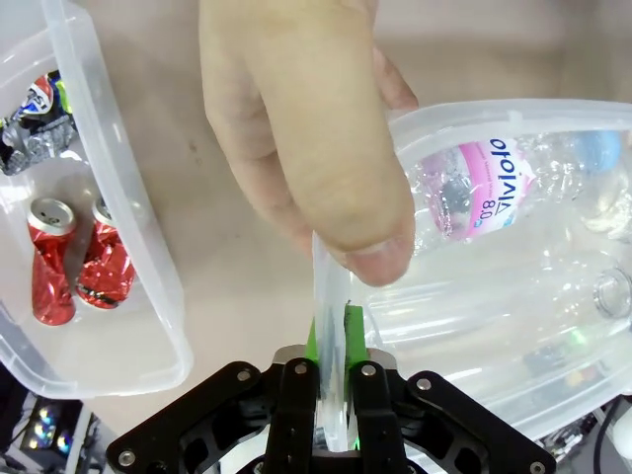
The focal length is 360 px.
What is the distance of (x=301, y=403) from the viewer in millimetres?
93

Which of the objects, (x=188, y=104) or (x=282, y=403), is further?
(x=188, y=104)

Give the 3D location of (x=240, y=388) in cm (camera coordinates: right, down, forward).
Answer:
(-2.3, 4.4, 10.0)

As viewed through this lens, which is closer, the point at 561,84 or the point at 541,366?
the point at 541,366

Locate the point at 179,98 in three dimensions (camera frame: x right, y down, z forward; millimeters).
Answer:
(-109, -114, 255)

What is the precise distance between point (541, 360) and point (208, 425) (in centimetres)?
27.0

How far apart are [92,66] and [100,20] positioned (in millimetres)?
43

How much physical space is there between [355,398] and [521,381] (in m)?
0.213

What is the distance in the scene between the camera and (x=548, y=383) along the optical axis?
226 millimetres

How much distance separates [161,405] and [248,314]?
220 mm

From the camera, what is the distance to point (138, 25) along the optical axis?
21.9cm

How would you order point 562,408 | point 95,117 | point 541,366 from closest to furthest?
point 95,117
point 562,408
point 541,366

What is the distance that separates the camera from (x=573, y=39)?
0.257 m

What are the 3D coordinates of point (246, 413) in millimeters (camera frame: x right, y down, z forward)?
(-22, 53, 101)

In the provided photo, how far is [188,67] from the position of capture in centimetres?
24.4

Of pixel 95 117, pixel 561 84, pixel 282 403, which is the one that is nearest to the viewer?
pixel 282 403

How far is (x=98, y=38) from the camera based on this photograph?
21.6 cm

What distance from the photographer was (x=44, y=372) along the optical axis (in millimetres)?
285

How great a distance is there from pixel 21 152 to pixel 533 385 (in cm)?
45.7

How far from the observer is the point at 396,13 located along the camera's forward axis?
0.241m

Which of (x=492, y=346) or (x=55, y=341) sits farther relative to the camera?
(x=55, y=341)

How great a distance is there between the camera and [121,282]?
0.925ft

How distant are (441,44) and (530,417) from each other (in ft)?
0.989
